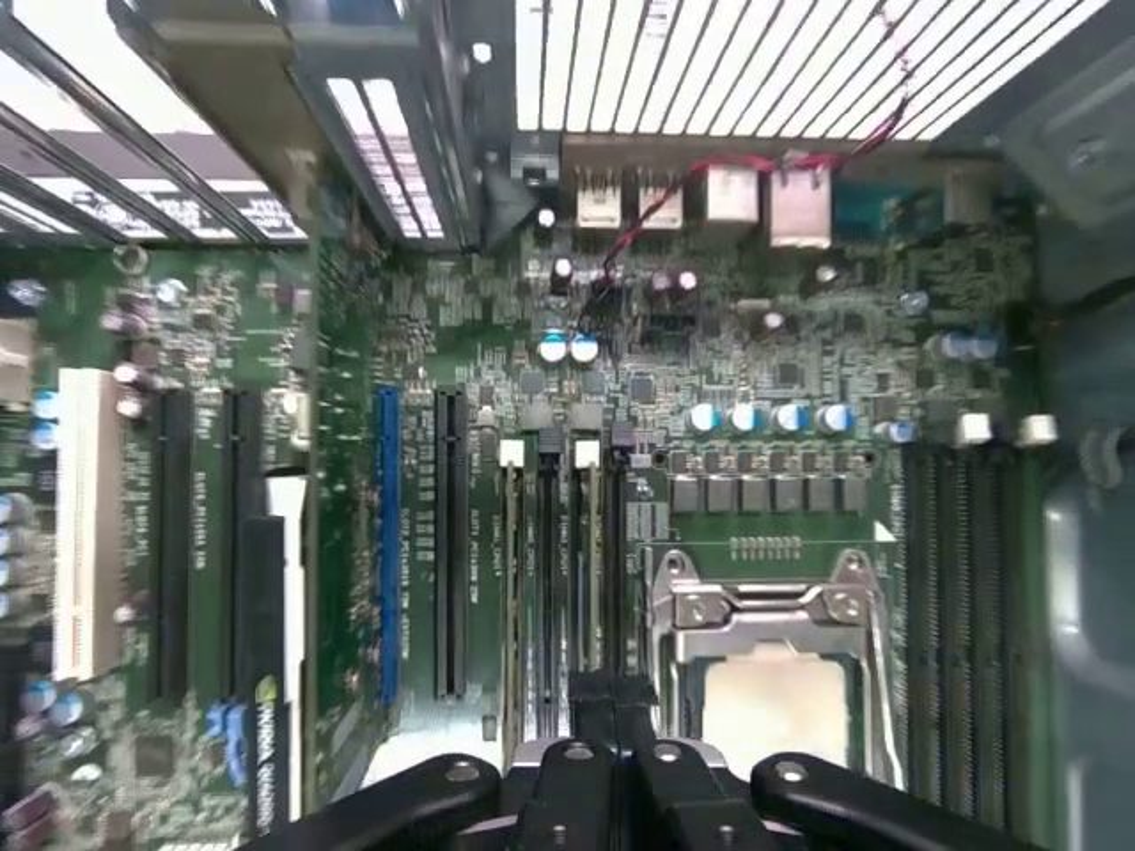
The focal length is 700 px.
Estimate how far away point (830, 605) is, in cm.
21.2
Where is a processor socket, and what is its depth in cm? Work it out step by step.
Location: (768, 683)
Endpoints: (651, 669), (887, 667)
Size in pixels = √((887 - 651)² + (669 - 667)²) = 236 px
True size ≈ 7.3 cm
Depth = focal length · true size / size in pixels = 700 · 7.3 / 236 = 21.7 cm
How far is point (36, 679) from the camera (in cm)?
19.6
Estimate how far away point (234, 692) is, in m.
0.199
